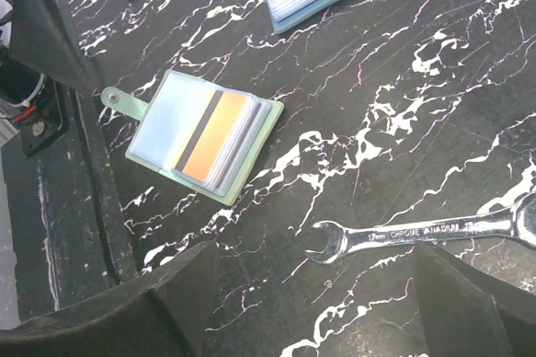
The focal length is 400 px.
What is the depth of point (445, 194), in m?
0.285
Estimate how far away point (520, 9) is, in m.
0.305
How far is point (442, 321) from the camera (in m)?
0.116
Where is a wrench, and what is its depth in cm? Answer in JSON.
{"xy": [509, 222], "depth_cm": 26.2}
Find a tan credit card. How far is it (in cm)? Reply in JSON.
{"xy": [225, 107], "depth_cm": 36.6}
